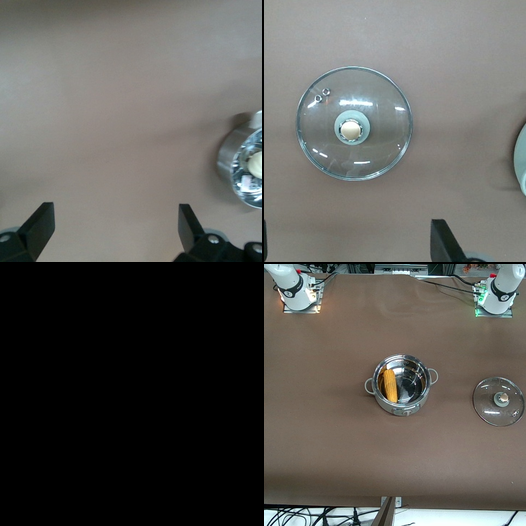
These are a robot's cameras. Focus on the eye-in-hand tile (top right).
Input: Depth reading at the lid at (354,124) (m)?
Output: I'd say 0.535 metres.
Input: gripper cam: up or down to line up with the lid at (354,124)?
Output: Up, toward the lid at (354,124).
